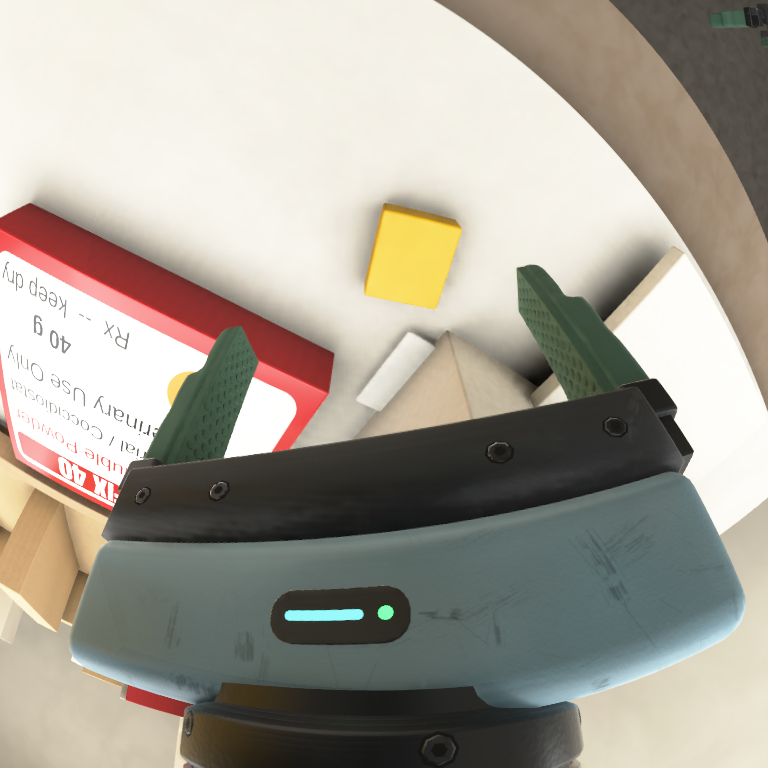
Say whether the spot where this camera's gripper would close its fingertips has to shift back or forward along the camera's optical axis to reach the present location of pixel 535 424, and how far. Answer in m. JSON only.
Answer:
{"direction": "back", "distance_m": 0.088}

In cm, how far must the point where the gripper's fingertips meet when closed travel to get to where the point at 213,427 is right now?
7.5

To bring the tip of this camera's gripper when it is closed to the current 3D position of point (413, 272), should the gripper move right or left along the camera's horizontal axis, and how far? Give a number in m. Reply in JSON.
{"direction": "right", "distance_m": 0.021}

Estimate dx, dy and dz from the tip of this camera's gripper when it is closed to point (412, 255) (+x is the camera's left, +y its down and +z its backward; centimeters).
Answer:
(-2.0, -5.3, -8.2)

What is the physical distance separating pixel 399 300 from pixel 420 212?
0.196ft

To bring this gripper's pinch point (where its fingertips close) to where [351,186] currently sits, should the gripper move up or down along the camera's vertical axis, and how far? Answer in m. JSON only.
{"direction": "up", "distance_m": 0.098}

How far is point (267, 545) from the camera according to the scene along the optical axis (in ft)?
0.18

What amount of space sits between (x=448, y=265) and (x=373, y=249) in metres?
0.05

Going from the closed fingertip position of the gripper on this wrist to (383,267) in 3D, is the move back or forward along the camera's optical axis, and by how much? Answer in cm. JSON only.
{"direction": "forward", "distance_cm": 8.7}

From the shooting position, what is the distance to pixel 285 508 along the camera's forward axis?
60mm

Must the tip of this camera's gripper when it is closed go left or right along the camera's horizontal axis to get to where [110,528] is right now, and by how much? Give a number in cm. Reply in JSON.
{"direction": "left", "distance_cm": 5.5}

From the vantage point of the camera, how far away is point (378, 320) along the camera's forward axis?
28.6cm

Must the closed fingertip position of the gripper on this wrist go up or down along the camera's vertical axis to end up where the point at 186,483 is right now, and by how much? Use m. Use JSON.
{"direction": "down", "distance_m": 0.047}

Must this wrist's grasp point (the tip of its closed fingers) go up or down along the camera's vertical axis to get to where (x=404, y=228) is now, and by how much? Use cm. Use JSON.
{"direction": "up", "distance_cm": 6.7}

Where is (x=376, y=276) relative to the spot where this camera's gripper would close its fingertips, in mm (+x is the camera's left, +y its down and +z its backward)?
(3, -41, -91)

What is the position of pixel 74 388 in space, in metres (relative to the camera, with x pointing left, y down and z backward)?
(0.263, 0.004, -0.257)

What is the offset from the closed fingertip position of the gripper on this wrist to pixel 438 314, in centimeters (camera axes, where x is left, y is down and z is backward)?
(-4.3, -2.5, -13.3)

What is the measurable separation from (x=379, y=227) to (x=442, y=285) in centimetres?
5.6

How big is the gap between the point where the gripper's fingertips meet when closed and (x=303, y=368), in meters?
0.13

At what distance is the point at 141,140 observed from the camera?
189 mm
